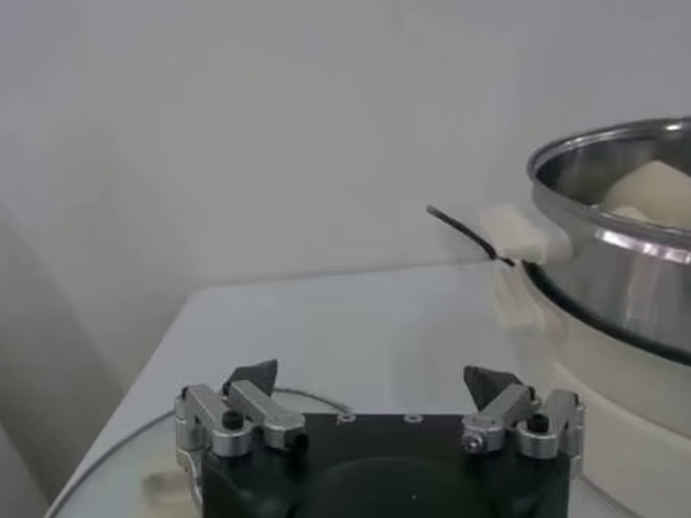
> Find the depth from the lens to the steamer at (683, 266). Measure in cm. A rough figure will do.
24 cm
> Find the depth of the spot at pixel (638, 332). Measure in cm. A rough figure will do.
27 cm
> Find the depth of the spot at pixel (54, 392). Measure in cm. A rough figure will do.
82 cm
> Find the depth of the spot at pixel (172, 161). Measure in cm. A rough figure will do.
63 cm
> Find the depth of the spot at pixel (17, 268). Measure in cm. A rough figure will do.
71 cm
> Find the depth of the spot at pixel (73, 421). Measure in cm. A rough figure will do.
85 cm
